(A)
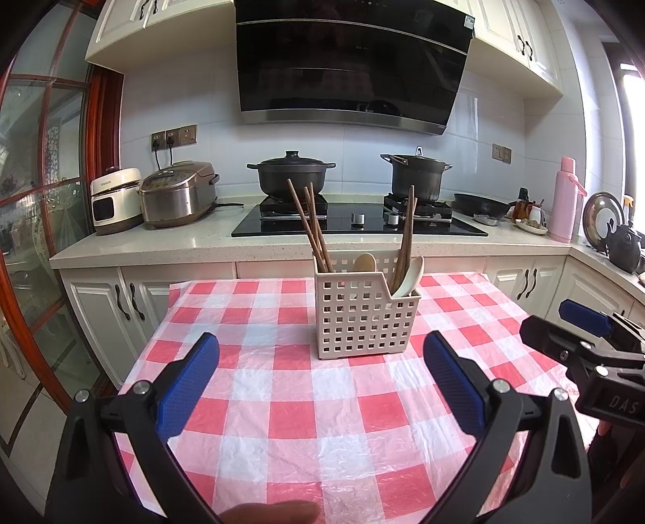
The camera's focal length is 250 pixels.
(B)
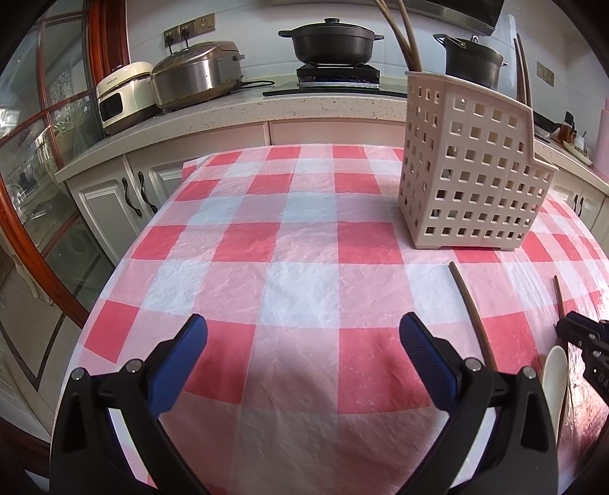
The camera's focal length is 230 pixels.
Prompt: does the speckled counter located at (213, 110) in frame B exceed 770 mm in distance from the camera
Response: No.

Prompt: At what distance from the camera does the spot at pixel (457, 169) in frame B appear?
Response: Roughly 138 mm.

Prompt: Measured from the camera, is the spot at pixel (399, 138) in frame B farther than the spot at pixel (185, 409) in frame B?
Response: Yes.

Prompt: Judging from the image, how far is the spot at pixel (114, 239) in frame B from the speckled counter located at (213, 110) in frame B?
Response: Roughly 631 mm.

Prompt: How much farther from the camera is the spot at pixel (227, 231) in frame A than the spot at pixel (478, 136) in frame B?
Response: 555 mm.

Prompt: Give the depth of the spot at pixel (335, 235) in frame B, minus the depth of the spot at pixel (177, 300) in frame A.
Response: -294 mm.

